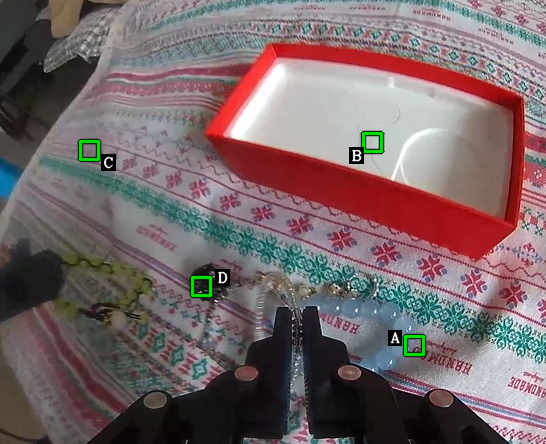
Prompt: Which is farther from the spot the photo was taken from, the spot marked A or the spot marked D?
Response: spot marked D

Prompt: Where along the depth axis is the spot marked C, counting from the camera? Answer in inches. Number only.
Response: 11.1

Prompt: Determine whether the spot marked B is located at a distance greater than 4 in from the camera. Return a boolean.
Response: True

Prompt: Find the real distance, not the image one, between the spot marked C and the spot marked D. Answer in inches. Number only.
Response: 8.9

